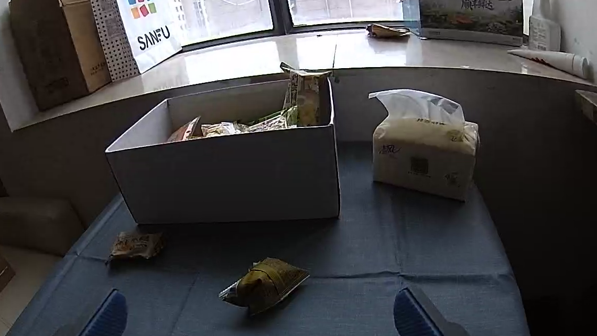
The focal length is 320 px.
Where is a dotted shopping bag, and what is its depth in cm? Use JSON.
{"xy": [138, 8], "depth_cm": 81.8}
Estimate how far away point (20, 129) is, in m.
0.74
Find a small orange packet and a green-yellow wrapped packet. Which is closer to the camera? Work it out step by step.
Small orange packet: at (135, 246), depth: about 37.8 cm
Green-yellow wrapped packet: at (266, 285), depth: about 28.0 cm
Comparison: 28.0 < 37.8
Closer to the camera: green-yellow wrapped packet
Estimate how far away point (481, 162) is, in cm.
47.6
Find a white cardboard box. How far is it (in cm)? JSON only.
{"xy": [231, 176], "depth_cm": 37.1}
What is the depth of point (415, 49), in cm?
54.5
